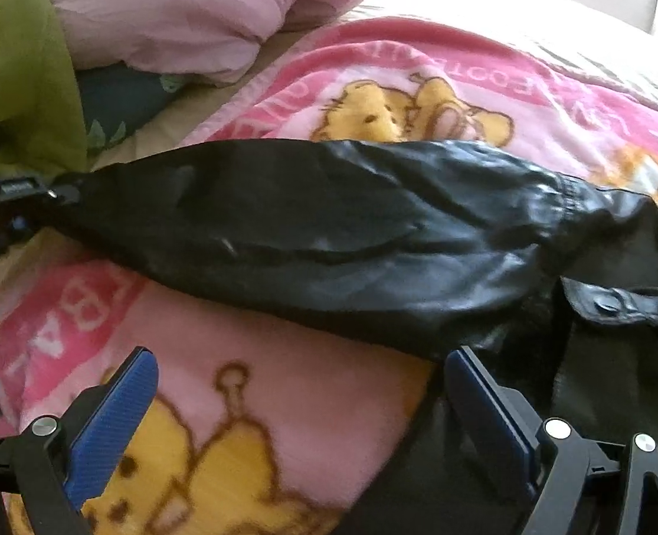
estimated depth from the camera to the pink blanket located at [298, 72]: 412 millimetres.
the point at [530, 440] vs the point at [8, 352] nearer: The point at [530, 440].
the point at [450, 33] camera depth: 443 millimetres.
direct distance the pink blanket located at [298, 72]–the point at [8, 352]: 440 millimetres.
